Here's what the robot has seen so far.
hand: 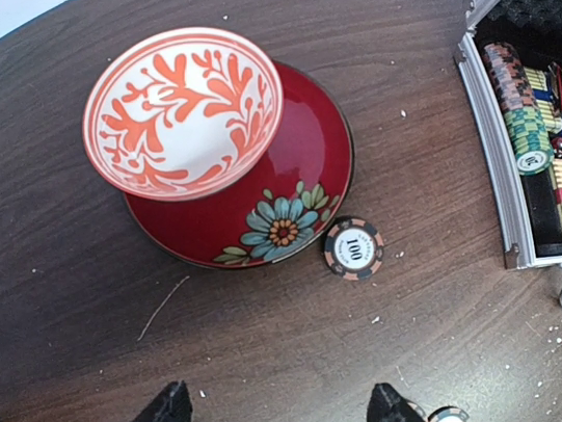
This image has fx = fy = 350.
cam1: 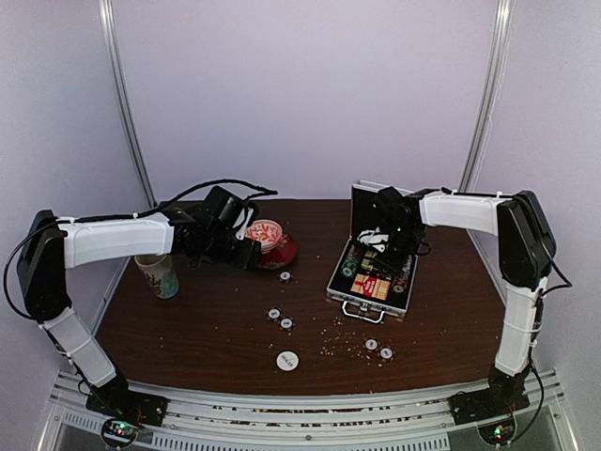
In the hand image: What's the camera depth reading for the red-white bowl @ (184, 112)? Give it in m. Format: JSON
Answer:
{"answer_m": 0.226}
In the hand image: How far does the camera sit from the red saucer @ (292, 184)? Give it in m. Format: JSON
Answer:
{"answer_m": 0.231}
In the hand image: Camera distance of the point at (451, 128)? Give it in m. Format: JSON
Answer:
{"answer_m": 0.259}
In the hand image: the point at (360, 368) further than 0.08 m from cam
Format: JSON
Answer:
{"answer": true}
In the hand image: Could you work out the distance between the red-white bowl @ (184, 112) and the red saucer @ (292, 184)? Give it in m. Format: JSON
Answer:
{"answer_m": 0.089}
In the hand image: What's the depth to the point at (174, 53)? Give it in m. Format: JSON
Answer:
{"answer_m": 0.204}
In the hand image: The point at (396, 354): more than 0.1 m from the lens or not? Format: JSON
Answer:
{"answer": true}
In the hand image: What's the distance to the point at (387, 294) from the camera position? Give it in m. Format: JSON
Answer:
{"answer_m": 0.220}
